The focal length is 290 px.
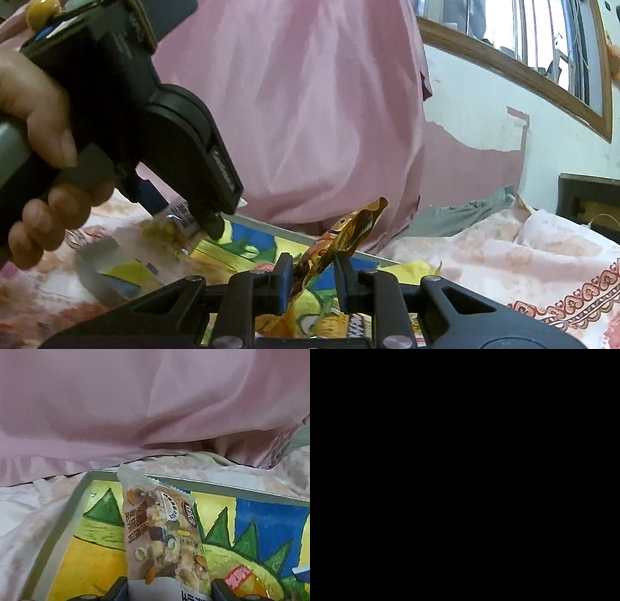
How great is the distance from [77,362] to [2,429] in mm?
159

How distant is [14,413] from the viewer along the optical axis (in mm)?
403

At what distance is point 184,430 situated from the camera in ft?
1.549

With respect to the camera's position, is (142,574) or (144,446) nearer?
(142,574)

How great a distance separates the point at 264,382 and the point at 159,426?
17.9cm

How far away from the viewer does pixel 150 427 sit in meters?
0.465

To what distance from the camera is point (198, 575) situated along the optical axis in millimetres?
132

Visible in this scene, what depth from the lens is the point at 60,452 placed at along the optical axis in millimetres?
440

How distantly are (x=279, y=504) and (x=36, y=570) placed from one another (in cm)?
27.2

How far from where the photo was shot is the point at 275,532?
308 mm

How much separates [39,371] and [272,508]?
362mm

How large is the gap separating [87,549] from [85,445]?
0.743 feet

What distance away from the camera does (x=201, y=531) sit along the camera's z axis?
30.8cm

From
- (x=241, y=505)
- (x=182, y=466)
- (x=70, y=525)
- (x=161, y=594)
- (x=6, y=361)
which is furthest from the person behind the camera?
(x=182, y=466)

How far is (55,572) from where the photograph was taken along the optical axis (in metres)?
0.244

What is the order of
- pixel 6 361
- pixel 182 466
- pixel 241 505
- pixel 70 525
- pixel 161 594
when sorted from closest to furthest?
pixel 161 594
pixel 70 525
pixel 241 505
pixel 6 361
pixel 182 466

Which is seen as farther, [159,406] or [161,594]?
[159,406]

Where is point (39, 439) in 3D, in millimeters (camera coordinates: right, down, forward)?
(-182, -60, 432)

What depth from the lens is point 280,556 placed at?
0.928 ft

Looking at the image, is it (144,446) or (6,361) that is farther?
(144,446)

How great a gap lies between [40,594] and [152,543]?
0.458 feet

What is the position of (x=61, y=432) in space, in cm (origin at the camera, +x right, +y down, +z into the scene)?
(-14.6, -6.9, 43.8)

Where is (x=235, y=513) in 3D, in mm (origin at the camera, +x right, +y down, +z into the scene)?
(92, 43, 323)
